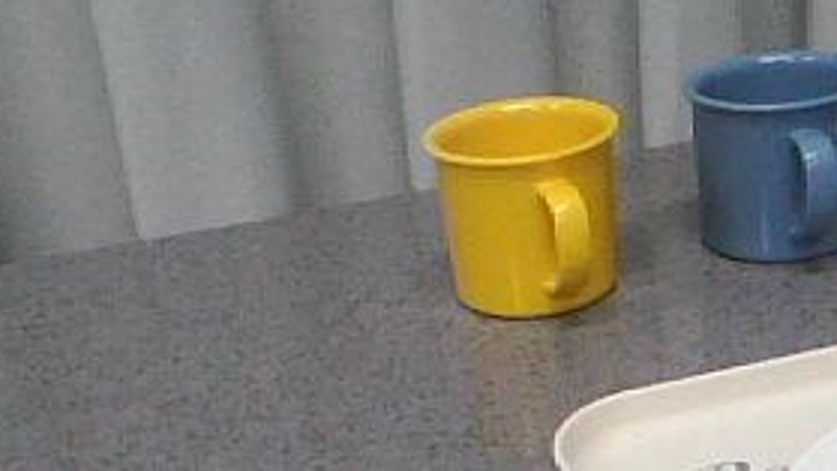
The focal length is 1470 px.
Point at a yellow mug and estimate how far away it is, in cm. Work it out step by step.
Pixel: (523, 163)
Edges: (445, 207), (613, 207)
Size in pixels = 613 - 445 = 168 px
Real size ≈ 6.7 cm
Depth = focal length · real size / size in pixels = 1470 · 6.7 / 168 = 58.6 cm
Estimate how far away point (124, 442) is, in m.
0.54
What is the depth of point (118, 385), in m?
0.58
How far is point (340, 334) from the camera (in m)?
0.60
